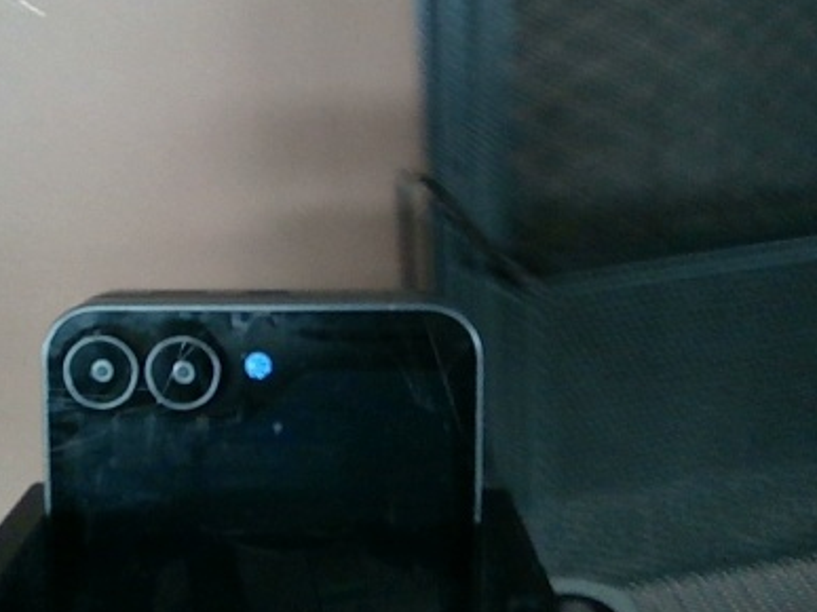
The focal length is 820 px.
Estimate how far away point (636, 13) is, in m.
0.369
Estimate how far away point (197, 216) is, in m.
0.370
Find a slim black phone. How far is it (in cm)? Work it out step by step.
Location: (267, 456)
Edge pixels: (49, 509), (478, 509)
Size in pixels = 478 - 49 = 429 px
Physical size ≈ 7.2 cm
Distance = focal length · physical size / size in pixels = 820 · 7.2 / 429 = 13.8 cm
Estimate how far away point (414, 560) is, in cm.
13.8
